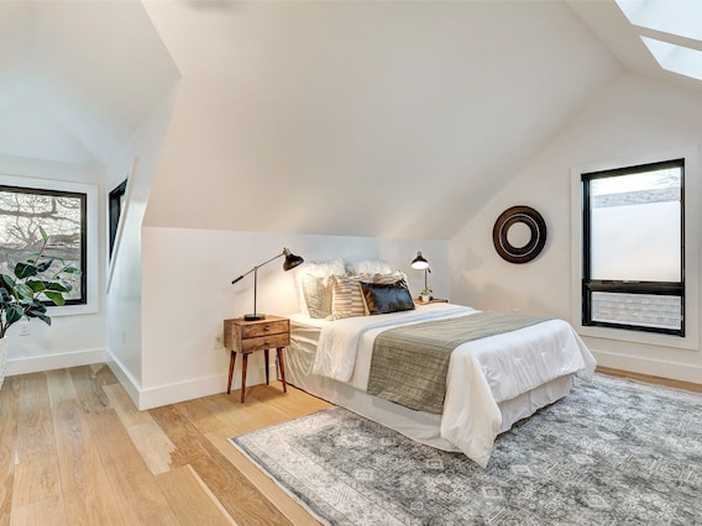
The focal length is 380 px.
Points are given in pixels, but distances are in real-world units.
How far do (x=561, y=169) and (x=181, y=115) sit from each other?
3870 millimetres

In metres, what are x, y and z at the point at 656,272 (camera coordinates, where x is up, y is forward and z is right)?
(-0.09, 3.60, 2.99)

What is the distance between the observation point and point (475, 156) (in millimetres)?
3911

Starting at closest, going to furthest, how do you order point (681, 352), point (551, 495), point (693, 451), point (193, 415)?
point (551, 495) < point (693, 451) < point (193, 415) < point (681, 352)

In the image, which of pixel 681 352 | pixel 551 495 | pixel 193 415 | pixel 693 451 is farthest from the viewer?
pixel 681 352

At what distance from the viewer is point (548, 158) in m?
4.30

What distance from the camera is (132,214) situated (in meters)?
3.25

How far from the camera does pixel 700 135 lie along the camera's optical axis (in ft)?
10.7

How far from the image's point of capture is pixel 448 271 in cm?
534

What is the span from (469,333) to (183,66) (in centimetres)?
240

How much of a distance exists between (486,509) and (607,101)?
13.3 ft

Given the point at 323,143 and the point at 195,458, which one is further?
the point at 323,143

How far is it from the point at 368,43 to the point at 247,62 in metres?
0.77

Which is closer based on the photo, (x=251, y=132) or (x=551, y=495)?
(x=551, y=495)

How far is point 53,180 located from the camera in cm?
409

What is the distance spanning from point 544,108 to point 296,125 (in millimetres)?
2558

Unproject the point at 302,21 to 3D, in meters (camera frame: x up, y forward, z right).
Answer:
(1.37, 2.17, -0.27)

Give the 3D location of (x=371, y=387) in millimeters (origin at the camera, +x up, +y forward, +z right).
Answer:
(-830, 2538, 140)

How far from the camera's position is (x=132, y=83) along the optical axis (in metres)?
2.71

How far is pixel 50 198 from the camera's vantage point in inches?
162

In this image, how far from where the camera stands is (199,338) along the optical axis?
3.21 meters

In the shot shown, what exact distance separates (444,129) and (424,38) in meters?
0.97

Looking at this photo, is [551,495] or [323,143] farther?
[323,143]
